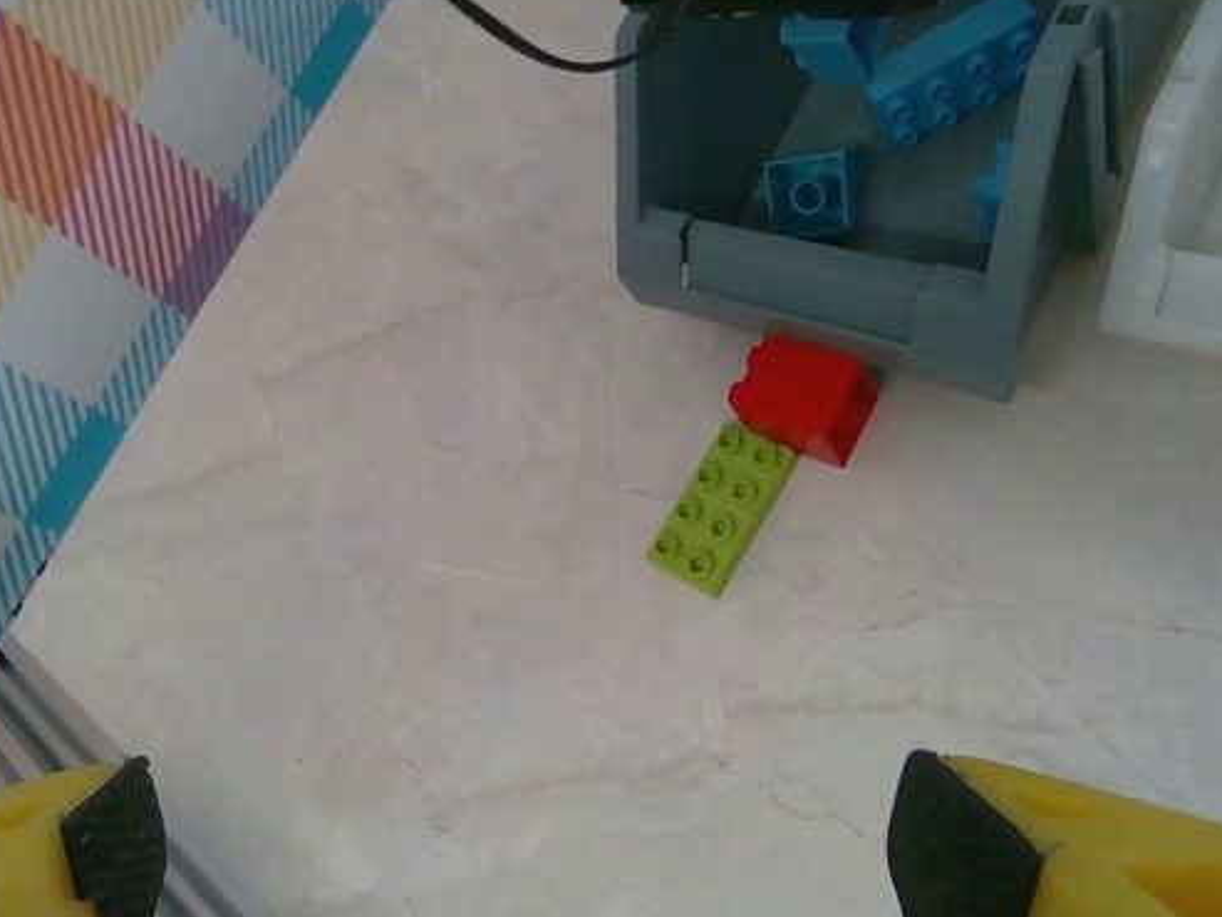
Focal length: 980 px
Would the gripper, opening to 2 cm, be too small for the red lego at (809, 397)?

Yes.

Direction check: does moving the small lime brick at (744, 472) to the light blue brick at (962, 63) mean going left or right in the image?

right

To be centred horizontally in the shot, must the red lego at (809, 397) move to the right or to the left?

left

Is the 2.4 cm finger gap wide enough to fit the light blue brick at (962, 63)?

No.

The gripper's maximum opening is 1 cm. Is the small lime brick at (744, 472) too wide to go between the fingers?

Yes.

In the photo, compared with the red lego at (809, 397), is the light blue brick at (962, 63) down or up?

up

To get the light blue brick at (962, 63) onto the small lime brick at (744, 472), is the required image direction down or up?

down

